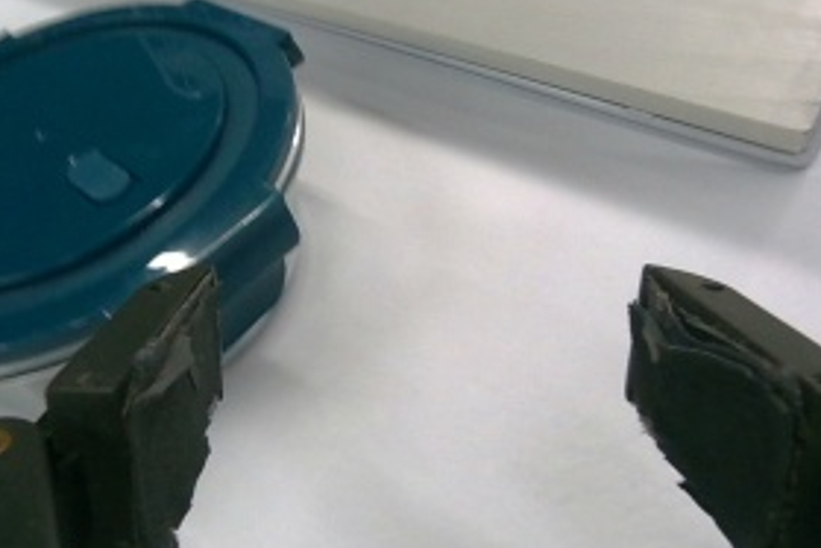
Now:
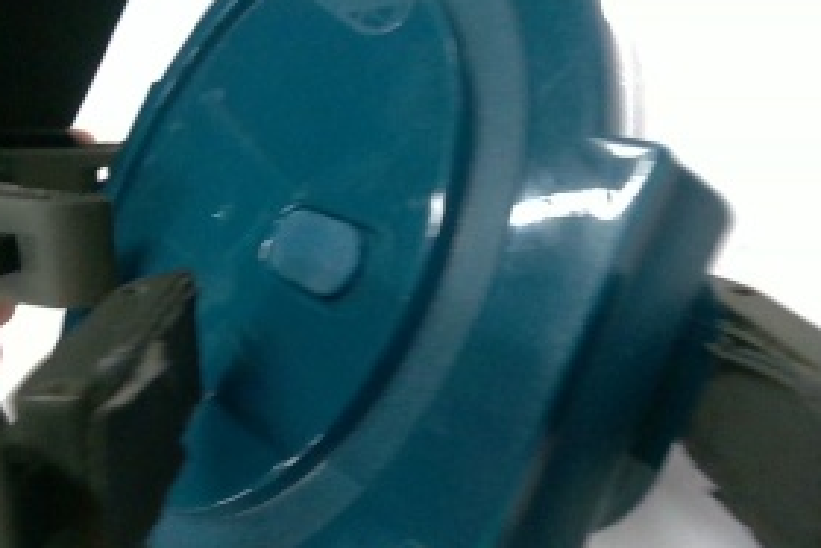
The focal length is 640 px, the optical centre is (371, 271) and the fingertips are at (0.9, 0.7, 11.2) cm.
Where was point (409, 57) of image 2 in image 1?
[197, 112]
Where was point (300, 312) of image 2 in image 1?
[72, 204]
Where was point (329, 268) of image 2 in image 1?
[105, 188]
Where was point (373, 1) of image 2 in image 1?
[186, 70]
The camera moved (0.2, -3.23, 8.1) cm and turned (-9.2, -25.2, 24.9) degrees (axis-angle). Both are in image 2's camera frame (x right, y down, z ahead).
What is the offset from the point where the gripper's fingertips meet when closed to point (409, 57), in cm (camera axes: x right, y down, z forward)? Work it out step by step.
Match in image 1: (197, 112)
Lens distortion: small
Without the rotation = (197, 112) rotated by (9.2, 25.2, -24.9) degrees = (400, 38)
Disparity in y = 38 − 57 = -19 px
Pixels from centre = 38 − 271 = -233 px
Depth = (focal length × move down − pixels from centre × move ahead) / disparity = (640 × (-3.23) − (-233) × 8.1) / (-19) = (-2067.2 − (-1887.3)) / (-19) = -179.9 / (-19) = 9.5 cm
Right of the camera = (x − centre x) × depth / focal length = (409 − 371) × 9.5 / 640 = 0.6 cm
Down from the camera = (y − centre y) × depth / focal length = (57 − 271) × 9.5 / 640 = -3.2 cm
From the fingertips = (right, down, depth) − fingertips = (0.6, -3.2, 9.5) − (0.9, 0.7, 11.2) = (-0.3, -3.9, -1.7) cm
Between the fingers? no
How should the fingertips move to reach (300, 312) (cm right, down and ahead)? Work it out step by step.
Match in image 1: (72, 204)
Lens distortion: small
Without the rotation = (72, 204) rotated by (9.2, 25.2, -24.9) degrees = (342, 176)
Disparity in y = 176 − 312 = -136 px
Pixels from centre = 176 − 271 = -95 px
Depth = (focal length × move down − pixels from centre × move ahead) / disparity = (640 × (-3.23) − (-95) × 8.1) / (-136) = (-2067.2 − (-769.5)) / (-136) = -1297.7 / (-136) = 9.5 cm
Right of the camera = (x − centre x) × depth / focal length = (300 − 371) × 9.5 / 640 = -1.1 cm
Down from the camera = (y − centre y) × depth / focal length = (312 − 271) × 9.5 / 640 = 0.6 cm
From the fingertips = (right, down, depth) − fingertips = (-1.1, 0.6, 9.5) − (0.9, 0.7, 11.2) = (-2.0, -0.1, -1.7) cm
Between the fingers? yes
